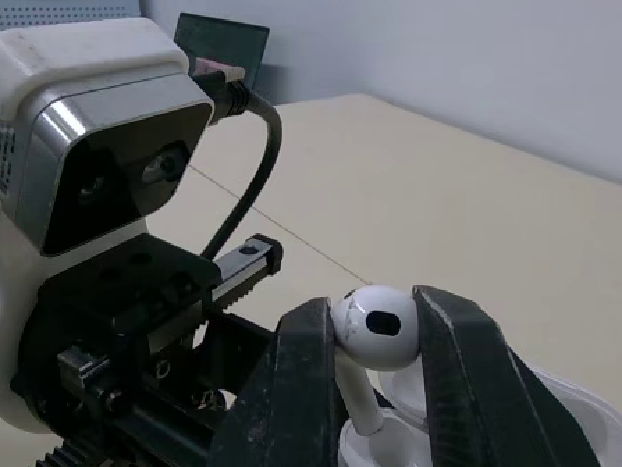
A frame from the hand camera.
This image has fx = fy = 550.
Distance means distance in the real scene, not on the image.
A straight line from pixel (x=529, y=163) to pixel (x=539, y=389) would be 0.624 meters long.
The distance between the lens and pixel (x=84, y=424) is 0.137 meters.
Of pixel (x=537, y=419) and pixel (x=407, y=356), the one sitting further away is pixel (x=407, y=356).
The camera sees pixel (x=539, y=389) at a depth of 0.067 meters.
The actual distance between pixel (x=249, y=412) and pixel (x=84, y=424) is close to 0.089 meters.
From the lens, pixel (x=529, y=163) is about 0.638 meters away.
